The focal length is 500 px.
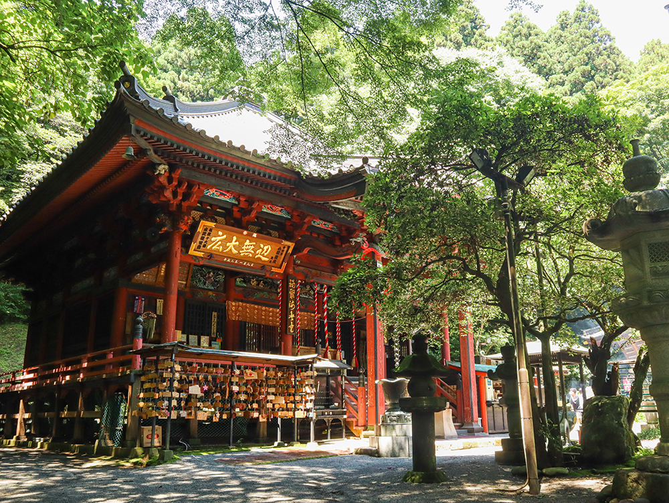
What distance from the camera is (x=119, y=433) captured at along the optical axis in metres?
9.52

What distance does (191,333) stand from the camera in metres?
13.6

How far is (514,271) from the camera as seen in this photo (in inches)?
237

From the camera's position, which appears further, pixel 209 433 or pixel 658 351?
pixel 209 433

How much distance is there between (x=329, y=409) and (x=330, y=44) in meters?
8.06

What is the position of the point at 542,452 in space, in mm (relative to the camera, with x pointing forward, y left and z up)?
(6723, -2799, -2695)

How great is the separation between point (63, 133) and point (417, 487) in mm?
21825

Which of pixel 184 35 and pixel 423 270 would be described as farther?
pixel 423 270

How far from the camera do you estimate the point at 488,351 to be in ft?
84.5

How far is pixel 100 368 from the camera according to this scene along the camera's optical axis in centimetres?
1229

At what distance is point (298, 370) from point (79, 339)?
7.98 meters

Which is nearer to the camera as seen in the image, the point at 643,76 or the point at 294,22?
the point at 294,22

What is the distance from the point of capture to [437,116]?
21.3 ft

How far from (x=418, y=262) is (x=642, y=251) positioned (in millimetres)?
2977

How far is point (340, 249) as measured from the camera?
13.8m

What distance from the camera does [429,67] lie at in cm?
653

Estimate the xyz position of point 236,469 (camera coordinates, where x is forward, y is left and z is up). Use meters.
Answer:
(7.55, 1.48, -3.29)

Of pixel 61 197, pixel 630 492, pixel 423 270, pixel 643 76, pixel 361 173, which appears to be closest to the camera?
pixel 630 492

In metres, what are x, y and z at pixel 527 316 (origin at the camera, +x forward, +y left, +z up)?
(8.73, -3.36, -1.13)

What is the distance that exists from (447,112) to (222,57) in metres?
3.04

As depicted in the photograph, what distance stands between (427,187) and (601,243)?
2.30 meters

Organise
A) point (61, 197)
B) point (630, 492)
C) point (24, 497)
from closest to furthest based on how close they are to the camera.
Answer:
point (630, 492), point (24, 497), point (61, 197)

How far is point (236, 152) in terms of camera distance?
33.8ft
